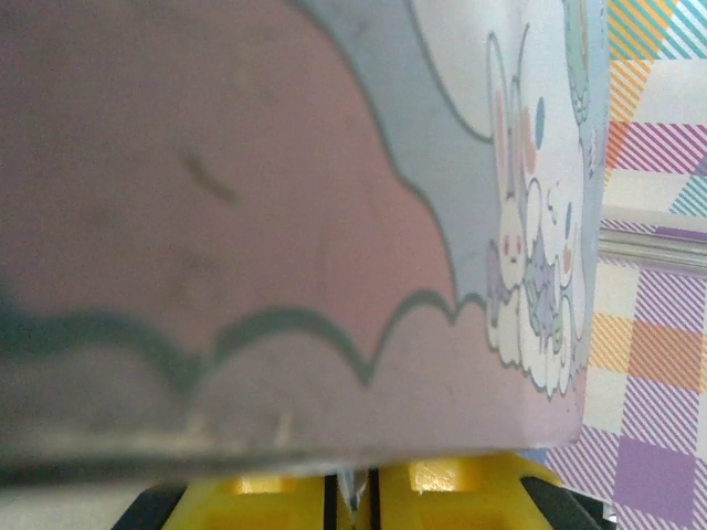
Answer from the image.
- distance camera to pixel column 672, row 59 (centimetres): 42.2
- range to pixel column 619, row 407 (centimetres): 62.5
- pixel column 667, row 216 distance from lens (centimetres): 62.5
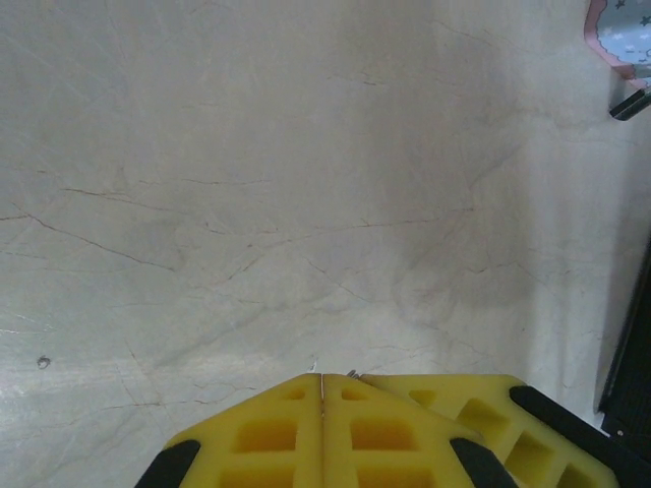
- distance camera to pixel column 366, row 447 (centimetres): 7.2
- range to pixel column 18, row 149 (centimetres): 14.4
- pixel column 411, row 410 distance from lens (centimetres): 7.2
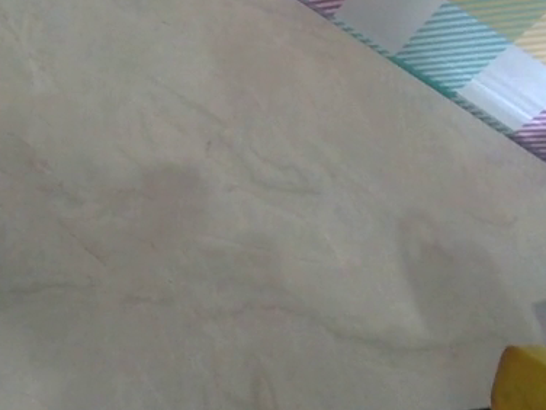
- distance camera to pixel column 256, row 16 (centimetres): 57.6
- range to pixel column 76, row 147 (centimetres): 40.1
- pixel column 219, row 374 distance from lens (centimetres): 37.5
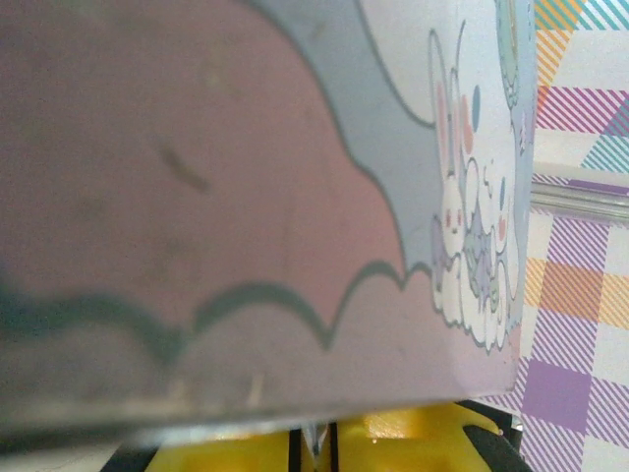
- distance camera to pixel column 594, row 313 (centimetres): 63.8
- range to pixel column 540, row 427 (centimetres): 60.0
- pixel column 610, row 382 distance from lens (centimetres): 59.8
